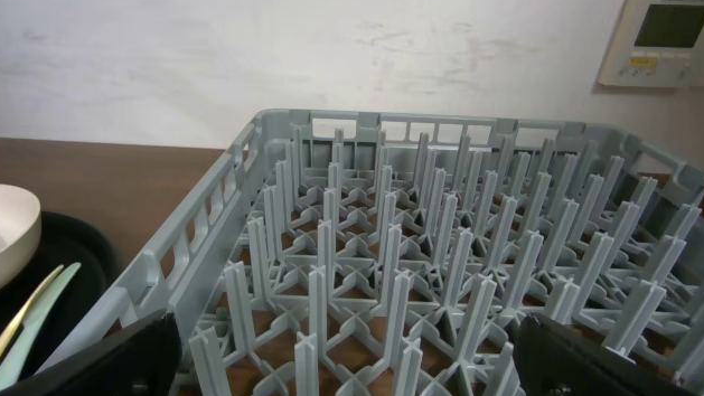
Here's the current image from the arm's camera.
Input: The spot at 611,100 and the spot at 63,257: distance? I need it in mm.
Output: 757
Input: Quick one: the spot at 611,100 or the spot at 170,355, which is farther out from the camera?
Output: spot at 611,100
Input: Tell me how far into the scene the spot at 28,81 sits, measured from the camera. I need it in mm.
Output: 596
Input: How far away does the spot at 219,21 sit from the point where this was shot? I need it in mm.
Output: 539
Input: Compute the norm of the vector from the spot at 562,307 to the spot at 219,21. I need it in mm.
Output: 564
